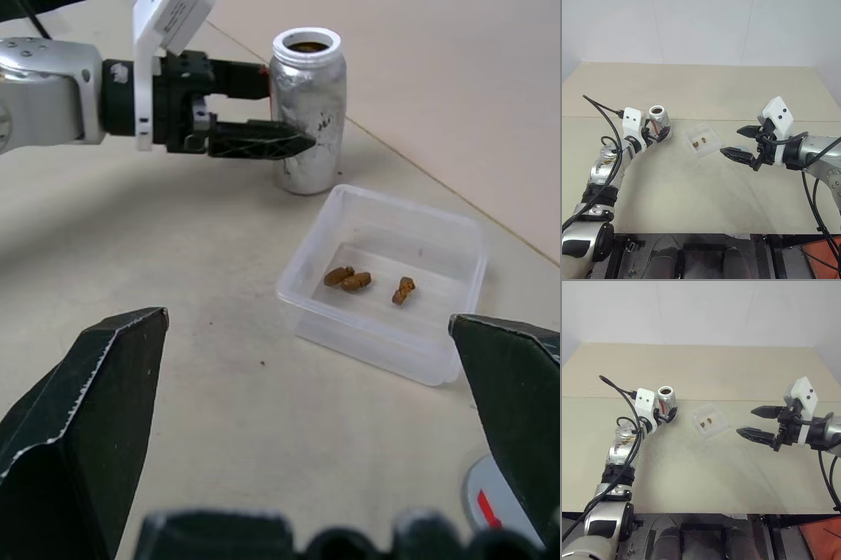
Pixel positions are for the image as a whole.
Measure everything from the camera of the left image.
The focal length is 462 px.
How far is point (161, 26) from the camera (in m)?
0.27
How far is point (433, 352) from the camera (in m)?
0.27
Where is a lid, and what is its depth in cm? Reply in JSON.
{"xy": [484, 502], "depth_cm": 22.0}
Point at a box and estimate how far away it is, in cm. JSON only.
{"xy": [388, 284], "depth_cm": 30.7}
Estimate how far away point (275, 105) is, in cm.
32.8
